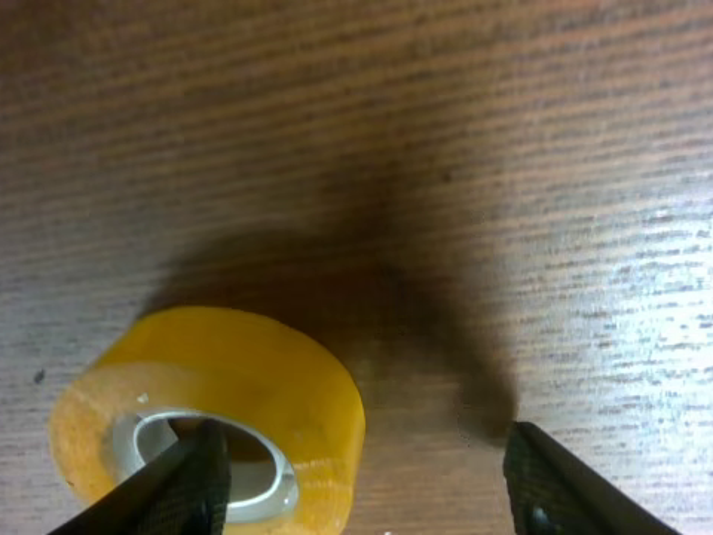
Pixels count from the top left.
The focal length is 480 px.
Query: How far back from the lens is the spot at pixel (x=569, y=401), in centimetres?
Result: 9 cm
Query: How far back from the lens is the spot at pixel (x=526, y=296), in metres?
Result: 0.09 m
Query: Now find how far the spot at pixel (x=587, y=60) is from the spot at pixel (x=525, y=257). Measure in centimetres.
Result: 3 cm
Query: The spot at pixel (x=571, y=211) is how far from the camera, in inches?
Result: 3 in
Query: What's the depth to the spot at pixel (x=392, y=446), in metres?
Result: 0.10 m
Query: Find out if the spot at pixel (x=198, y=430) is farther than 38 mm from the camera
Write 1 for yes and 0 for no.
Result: 1
